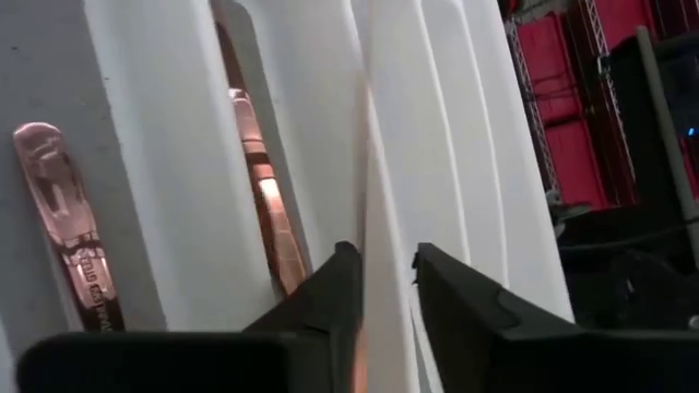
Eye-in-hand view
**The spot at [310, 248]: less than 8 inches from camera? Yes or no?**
yes

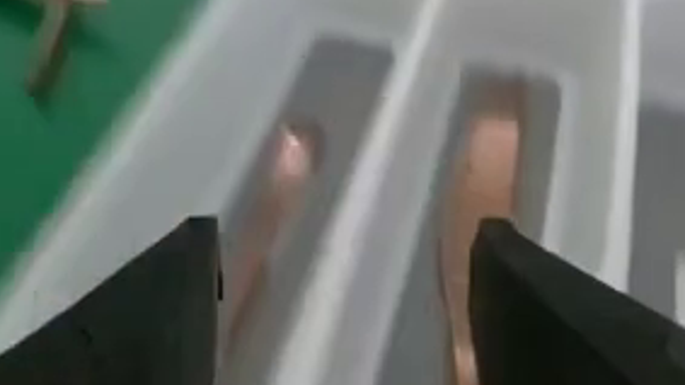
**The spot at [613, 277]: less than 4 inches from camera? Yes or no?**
no

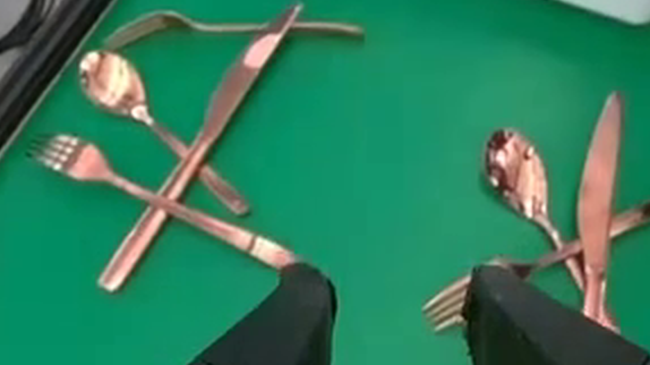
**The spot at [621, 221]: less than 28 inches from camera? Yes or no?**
yes

